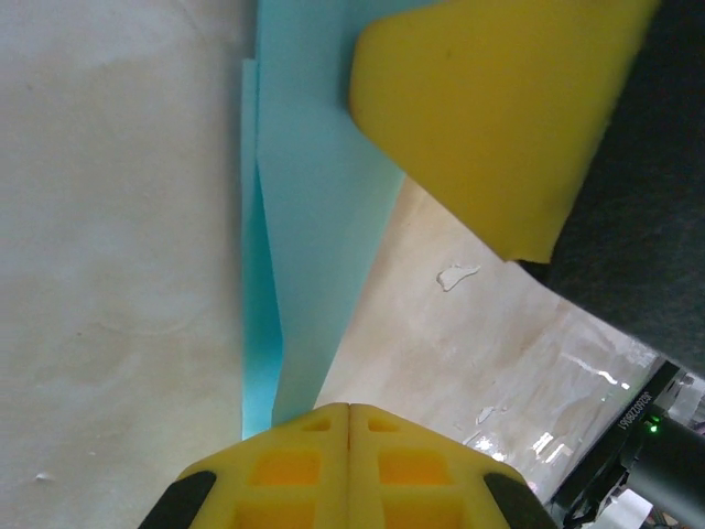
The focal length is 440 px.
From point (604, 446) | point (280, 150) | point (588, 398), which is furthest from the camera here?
point (604, 446)

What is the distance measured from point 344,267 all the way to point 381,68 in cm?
3.7

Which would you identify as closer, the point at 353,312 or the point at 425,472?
the point at 425,472

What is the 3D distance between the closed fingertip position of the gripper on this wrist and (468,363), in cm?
5.7

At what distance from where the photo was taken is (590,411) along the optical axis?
0.26 m

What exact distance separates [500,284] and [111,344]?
0.10m

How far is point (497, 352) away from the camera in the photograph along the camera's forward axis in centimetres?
14.5

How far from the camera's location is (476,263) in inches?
4.61

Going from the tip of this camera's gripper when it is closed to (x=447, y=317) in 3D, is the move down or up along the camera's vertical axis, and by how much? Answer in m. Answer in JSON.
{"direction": "up", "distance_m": 0.021}

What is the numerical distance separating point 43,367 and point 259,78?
5.0 cm

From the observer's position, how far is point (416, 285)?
0.343 ft

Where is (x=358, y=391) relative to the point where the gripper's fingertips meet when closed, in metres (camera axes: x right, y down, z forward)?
(0.002, -0.004, 0.012)

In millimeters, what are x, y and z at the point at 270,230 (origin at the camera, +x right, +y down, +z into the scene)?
(-12, -6, 72)

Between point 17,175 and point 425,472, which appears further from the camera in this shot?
point 425,472

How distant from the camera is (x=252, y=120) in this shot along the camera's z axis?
0.209 feet

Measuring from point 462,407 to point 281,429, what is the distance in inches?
3.34

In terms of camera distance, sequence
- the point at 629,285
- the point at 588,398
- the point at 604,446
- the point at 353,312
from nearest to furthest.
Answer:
the point at 629,285, the point at 353,312, the point at 588,398, the point at 604,446

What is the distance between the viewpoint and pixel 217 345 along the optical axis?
0.247ft

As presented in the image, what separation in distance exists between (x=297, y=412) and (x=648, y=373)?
1.088ft

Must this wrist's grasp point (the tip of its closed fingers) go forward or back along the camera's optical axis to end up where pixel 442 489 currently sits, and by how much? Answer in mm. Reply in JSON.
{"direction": "back", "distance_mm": 33}

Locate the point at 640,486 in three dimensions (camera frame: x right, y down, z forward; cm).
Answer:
(21.2, 15.7, 30.7)

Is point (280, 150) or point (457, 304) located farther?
point (457, 304)

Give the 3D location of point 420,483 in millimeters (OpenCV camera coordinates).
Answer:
(13, 37, 73)

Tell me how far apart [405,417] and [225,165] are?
0.09 metres

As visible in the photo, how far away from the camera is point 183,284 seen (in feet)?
0.22

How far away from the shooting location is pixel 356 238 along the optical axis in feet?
0.27

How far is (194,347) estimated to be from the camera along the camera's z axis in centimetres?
7.3
